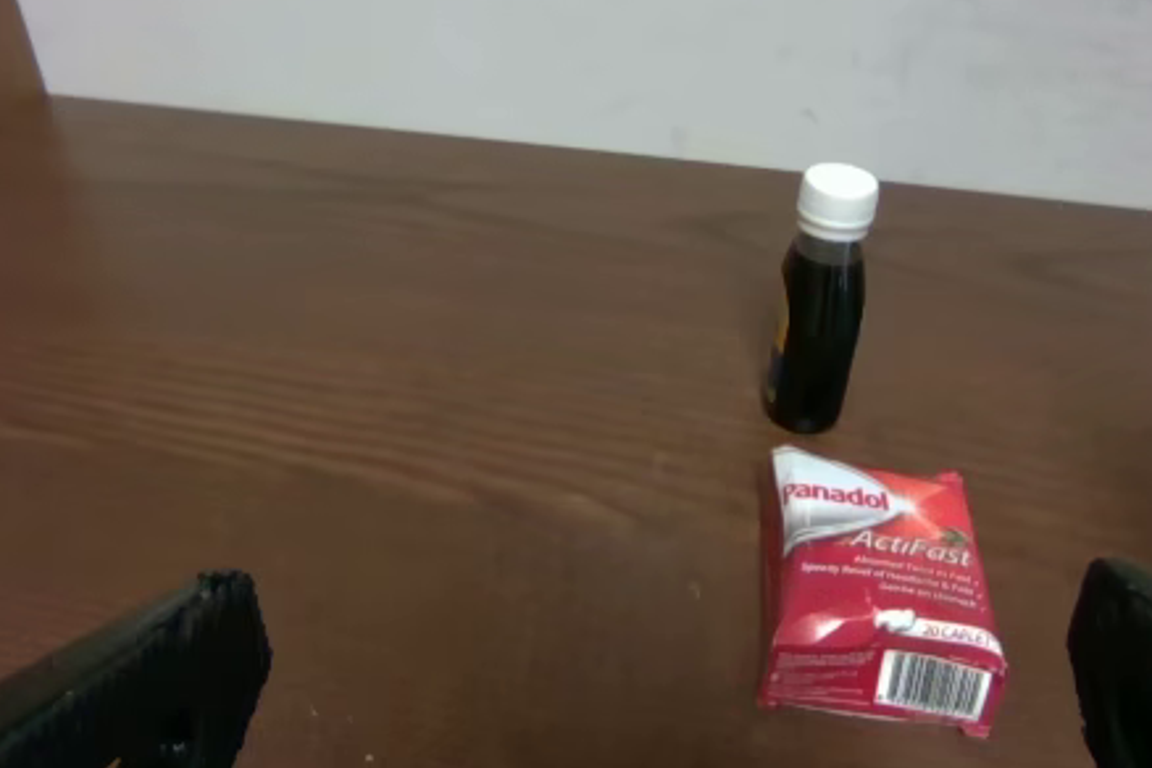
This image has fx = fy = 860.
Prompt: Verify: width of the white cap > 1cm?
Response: Yep

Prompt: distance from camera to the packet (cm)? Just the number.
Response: 25.2

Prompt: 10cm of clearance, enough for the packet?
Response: Yep

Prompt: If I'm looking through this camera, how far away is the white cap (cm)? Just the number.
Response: 31.9

